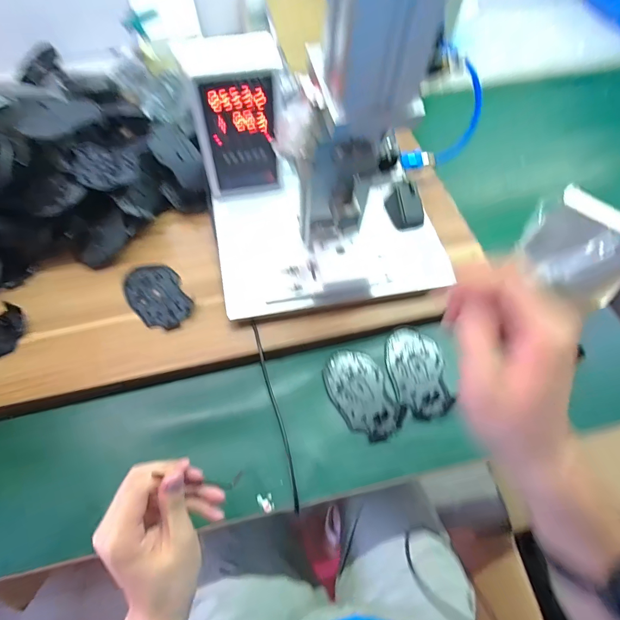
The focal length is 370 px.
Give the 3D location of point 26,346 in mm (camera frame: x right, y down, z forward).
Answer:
(-367, 48, 457)

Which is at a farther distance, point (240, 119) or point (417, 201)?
point (417, 201)

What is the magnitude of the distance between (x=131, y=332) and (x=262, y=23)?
75.4 cm

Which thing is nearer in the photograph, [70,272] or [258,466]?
[258,466]

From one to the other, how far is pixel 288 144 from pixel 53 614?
1344mm

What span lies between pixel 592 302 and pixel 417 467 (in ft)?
0.986

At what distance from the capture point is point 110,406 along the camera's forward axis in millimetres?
458

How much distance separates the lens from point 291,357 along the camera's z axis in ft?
1.605

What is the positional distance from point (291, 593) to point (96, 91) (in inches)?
35.43

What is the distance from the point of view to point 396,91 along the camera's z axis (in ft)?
0.932

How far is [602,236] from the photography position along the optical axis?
0.450 metres

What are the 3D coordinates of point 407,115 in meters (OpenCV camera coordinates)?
(0.073, -0.147, 0.297)

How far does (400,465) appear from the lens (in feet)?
1.451

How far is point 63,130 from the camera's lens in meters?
0.537

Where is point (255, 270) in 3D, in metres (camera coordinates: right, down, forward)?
(-0.073, -0.050, 0.492)

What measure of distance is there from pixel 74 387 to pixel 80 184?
0.884ft

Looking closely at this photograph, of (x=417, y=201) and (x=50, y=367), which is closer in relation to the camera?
(x=50, y=367)

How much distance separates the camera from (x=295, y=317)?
1.607ft

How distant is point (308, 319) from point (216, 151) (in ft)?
0.830

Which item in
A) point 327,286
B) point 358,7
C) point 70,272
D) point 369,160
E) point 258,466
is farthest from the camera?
point 70,272

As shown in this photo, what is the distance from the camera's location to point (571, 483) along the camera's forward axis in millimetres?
261

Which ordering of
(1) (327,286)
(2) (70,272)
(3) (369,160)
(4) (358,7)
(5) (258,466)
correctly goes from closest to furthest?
(4) (358,7)
(3) (369,160)
(5) (258,466)
(1) (327,286)
(2) (70,272)

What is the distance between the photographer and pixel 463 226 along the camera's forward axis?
22.94 inches
